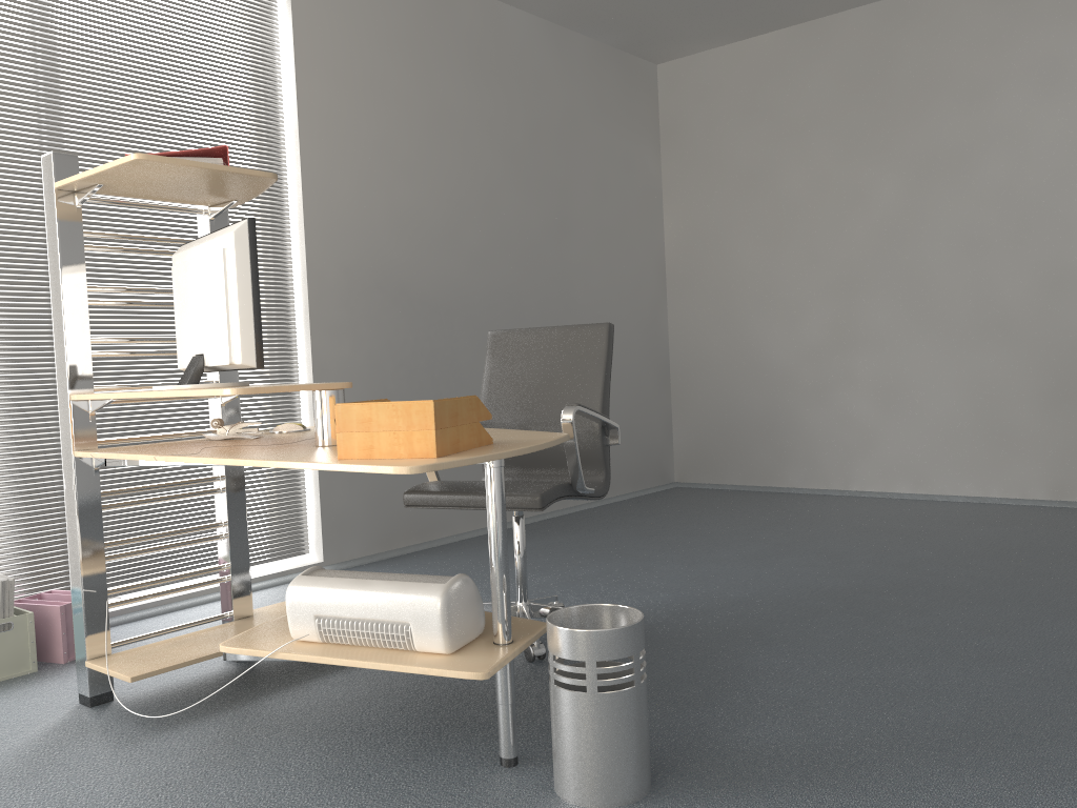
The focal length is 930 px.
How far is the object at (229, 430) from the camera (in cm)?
278.8
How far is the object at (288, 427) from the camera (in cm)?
305.6
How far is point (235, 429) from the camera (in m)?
2.883
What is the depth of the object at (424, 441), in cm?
204.3
